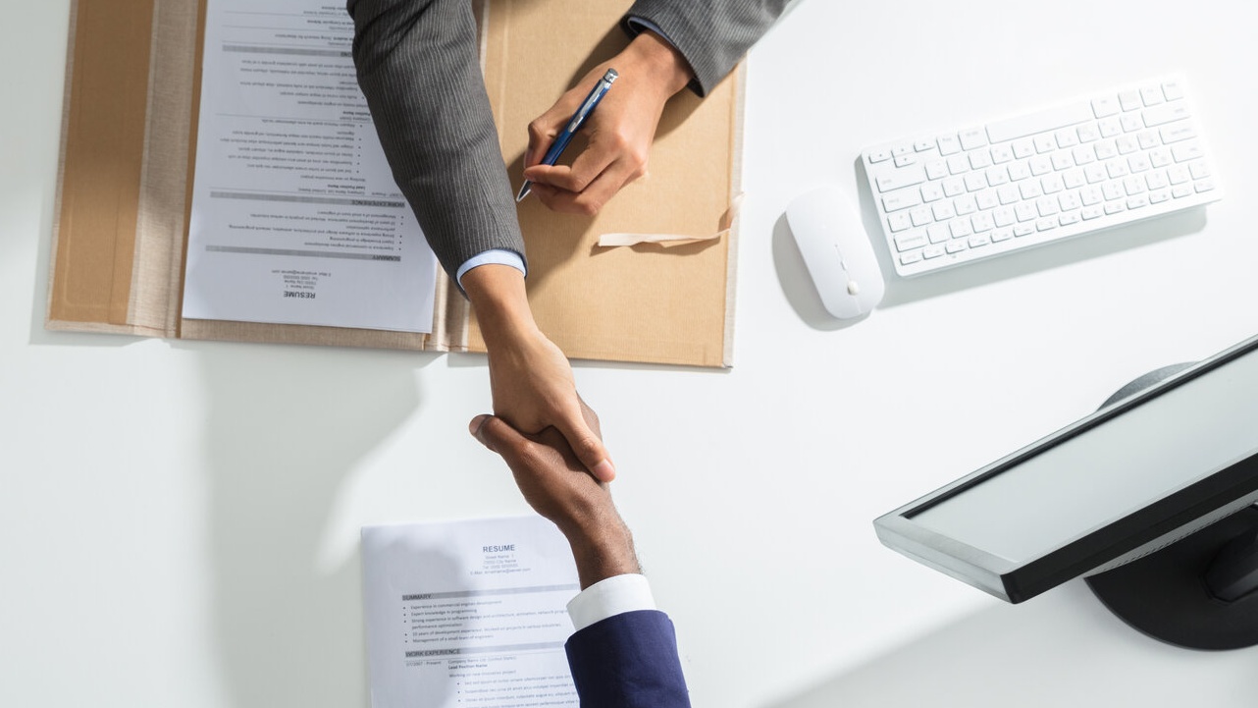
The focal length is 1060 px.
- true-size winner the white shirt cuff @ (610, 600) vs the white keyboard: The white keyboard
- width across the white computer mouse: 5.7 cm
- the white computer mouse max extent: 11.3 cm
